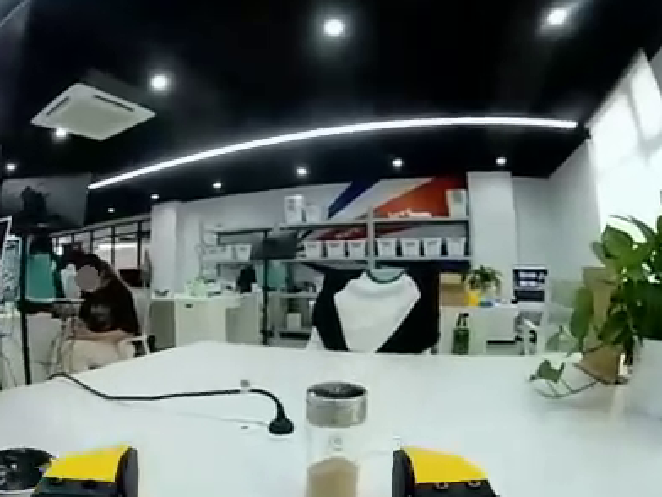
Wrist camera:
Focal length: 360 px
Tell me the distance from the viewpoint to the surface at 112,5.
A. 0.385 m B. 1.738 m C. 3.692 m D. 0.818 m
B
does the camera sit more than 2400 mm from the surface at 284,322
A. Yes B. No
A
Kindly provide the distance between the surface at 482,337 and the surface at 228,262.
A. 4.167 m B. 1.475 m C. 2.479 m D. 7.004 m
A
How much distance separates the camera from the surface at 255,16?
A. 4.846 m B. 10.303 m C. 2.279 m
C
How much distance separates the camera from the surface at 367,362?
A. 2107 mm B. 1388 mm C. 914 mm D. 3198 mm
C
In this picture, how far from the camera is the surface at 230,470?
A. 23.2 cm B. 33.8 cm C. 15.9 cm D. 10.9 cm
B
